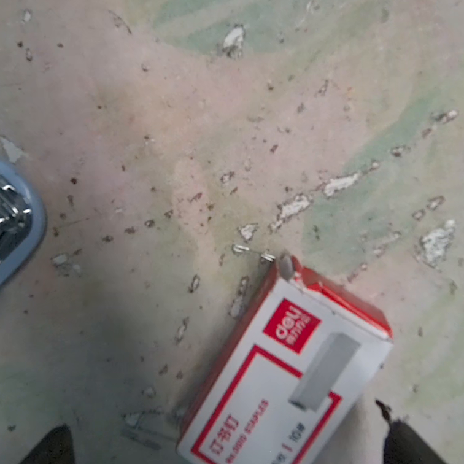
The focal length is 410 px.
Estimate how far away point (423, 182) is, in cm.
9.8
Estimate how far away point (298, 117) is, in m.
0.10
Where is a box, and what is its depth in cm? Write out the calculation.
Location: (285, 396)
Endpoints: (224, 350), (341, 423)
Apparent size = sqrt((341 - 224)^2 + (423 - 350)^2) = 138 px
Actual size ≈ 3.2 cm
Distance from the camera = focal length * actual size / apparent size = 410 * 3.2 / 138 = 9.5 cm
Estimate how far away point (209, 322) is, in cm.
11.0
